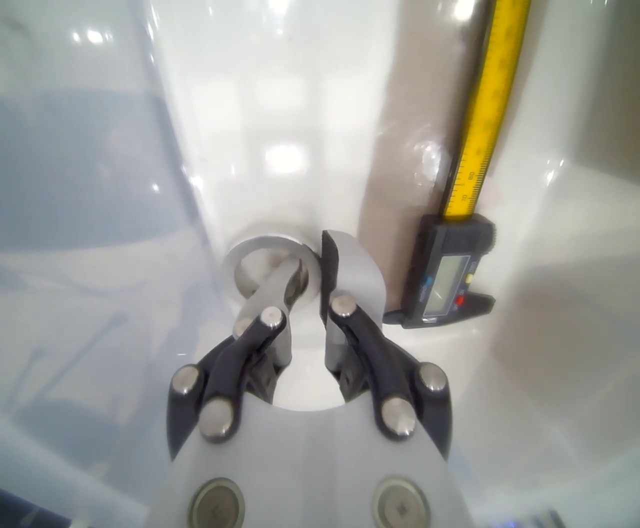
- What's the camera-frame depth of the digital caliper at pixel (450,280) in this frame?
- Looks like 12.0 centimetres.
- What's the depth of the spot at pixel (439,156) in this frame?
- Looks like 10.2 centimetres.
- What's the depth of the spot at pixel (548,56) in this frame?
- Looks like 8.1 centimetres.
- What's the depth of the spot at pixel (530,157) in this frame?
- Looks like 10.4 centimetres.
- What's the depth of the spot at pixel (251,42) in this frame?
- Looks like 7.9 centimetres.
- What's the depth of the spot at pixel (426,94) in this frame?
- Looks like 9.0 centimetres.
